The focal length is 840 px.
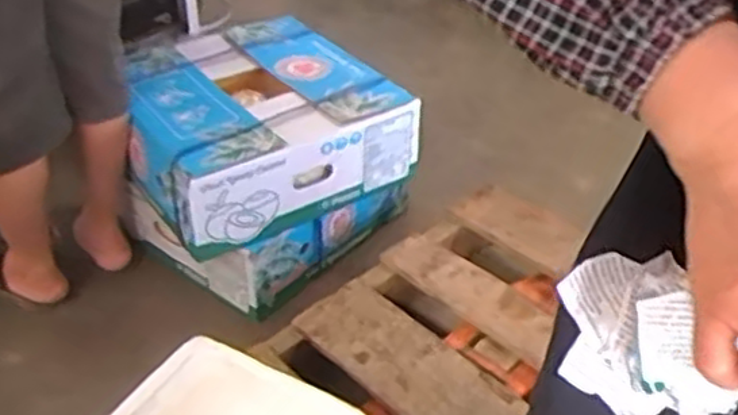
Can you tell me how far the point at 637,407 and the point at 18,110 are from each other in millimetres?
943

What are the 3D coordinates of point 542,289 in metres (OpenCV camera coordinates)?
(0.290, 0.138, 1.405)

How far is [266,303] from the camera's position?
1418 millimetres

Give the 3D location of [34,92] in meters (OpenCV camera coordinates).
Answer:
(-0.461, -0.158, 1.148)

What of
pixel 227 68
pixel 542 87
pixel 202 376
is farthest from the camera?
pixel 542 87

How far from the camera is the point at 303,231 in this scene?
1419 millimetres

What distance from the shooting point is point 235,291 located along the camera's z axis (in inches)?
54.99

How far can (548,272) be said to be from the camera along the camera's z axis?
4.844ft

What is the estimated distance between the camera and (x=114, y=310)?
144.5 centimetres

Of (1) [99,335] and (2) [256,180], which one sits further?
(1) [99,335]

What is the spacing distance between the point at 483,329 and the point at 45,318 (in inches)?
27.95

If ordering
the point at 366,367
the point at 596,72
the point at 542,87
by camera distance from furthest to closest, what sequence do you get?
1. the point at 542,87
2. the point at 366,367
3. the point at 596,72

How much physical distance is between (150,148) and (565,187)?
3.049ft

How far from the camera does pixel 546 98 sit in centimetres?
202.3

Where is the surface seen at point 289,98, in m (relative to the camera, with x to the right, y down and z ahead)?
(-0.132, -0.182, 1.389)

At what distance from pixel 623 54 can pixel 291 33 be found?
4.333 ft

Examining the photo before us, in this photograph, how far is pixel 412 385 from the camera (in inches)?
47.59

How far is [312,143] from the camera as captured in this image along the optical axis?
131.3cm

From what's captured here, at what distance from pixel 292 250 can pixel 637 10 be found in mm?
1120

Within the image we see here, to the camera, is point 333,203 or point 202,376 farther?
point 333,203

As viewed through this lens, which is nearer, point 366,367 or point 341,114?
point 366,367

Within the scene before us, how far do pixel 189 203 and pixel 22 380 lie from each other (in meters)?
0.435

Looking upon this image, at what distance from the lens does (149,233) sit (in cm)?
150.1
